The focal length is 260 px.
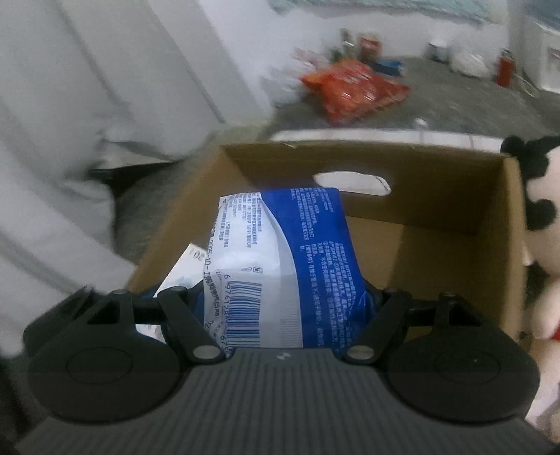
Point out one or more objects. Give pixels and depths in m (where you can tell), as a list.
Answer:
- open cardboard box [455, 196]: 0.203 m
- soft blue-and-white packet [291, 252]
- black-and-white plush toy [539, 228]

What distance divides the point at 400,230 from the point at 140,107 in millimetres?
1130

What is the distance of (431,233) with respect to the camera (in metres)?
0.246

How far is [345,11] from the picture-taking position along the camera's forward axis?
1054 mm

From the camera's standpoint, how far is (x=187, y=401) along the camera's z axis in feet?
0.137

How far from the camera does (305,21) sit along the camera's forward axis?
1.179m

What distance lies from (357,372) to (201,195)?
0.846 feet

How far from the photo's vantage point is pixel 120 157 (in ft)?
3.513

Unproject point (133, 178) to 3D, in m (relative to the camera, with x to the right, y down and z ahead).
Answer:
(-0.754, -0.218, 1.204)

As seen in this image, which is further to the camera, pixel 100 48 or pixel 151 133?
pixel 151 133

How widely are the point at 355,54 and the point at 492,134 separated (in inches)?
34.34

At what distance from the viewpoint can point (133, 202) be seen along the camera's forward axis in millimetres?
1177

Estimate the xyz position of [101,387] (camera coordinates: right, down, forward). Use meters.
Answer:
(-0.039, 0.037, 0.039)

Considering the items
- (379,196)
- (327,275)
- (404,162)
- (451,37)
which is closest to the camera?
(327,275)

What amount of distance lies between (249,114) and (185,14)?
0.619 m

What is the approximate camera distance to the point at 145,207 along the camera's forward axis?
113.1 centimetres

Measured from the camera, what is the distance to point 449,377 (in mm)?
43

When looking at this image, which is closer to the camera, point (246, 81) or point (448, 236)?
point (448, 236)
